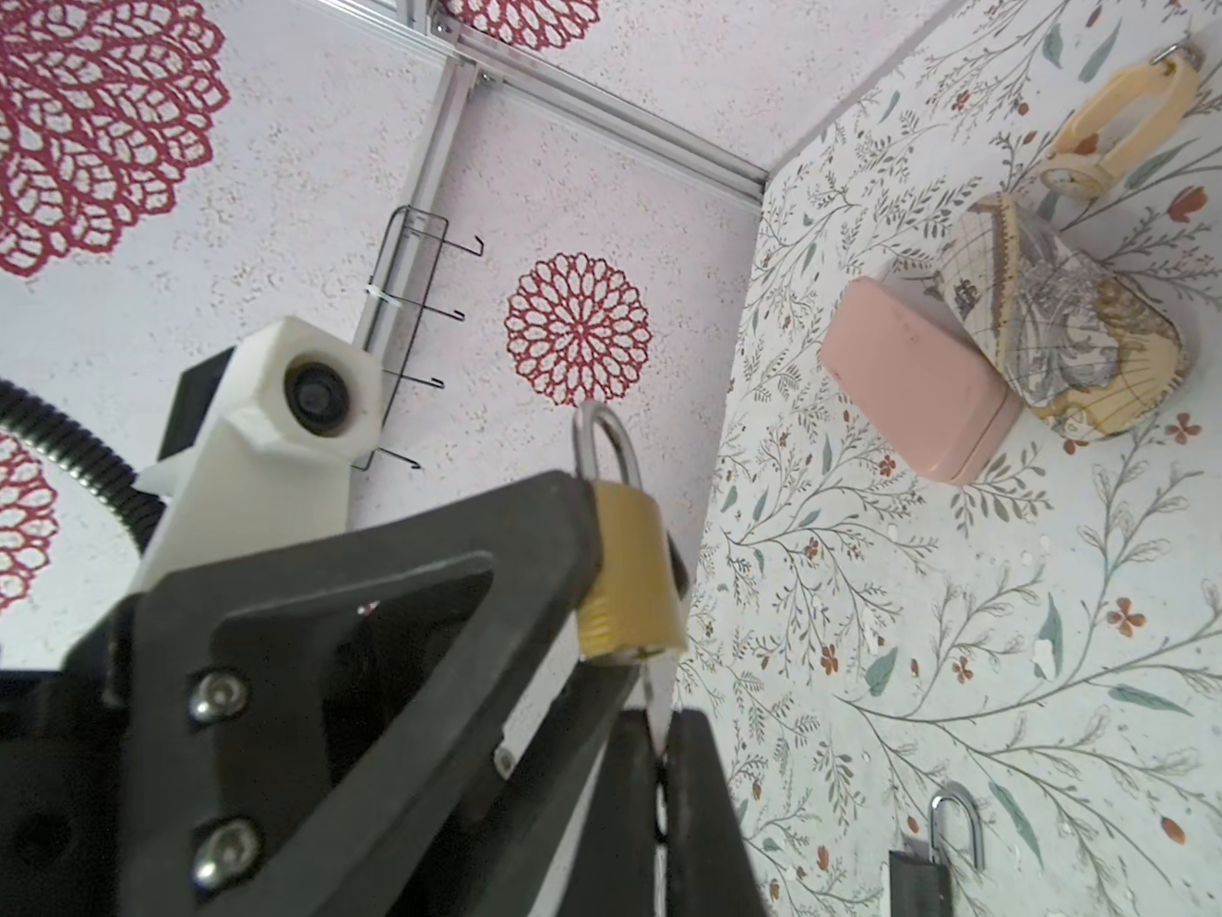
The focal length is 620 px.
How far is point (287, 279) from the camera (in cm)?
60.4
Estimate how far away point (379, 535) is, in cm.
10.0
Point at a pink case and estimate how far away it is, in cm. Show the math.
Position in the image: (917, 375)
Endpoints: (880, 430), (947, 331)
Size in the image = sqrt((947 - 880)**2 + (430 - 331)**2) = 120 px
Actual size ~ 6.6 cm
Depth = focal length * actual size / size in the image = 620 * 6.6 / 120 = 34.1 cm
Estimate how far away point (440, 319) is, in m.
0.652
